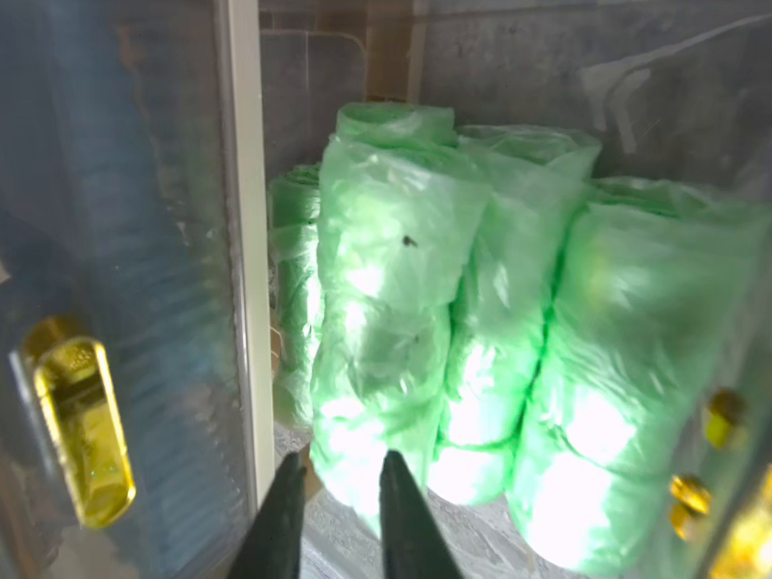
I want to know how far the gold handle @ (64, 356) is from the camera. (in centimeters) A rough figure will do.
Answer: Approximately 9 centimeters.
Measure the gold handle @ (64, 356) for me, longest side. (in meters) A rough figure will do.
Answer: It's about 0.05 meters long.
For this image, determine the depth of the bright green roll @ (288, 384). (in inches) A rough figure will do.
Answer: It's about 7 inches away.
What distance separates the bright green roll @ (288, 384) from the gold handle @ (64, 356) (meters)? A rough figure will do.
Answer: Approximately 0.09 meters.
